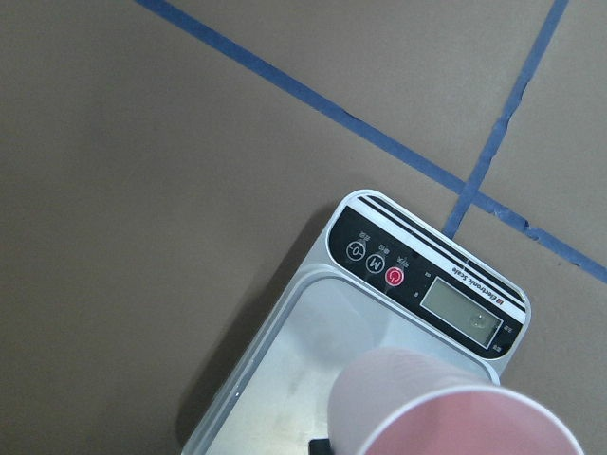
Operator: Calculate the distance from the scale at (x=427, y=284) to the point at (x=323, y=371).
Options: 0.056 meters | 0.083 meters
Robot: 0.083 meters
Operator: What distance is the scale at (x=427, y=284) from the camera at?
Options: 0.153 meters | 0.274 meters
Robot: 0.274 meters
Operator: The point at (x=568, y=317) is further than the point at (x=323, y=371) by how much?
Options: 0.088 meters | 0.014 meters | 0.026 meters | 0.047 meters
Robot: 0.047 meters
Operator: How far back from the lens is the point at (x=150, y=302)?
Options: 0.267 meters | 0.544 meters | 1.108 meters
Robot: 0.267 meters
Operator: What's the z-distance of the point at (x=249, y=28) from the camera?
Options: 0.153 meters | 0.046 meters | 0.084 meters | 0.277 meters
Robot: 0.277 meters
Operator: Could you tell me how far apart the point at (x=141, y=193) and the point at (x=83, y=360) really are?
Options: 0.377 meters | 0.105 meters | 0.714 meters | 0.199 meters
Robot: 0.105 meters
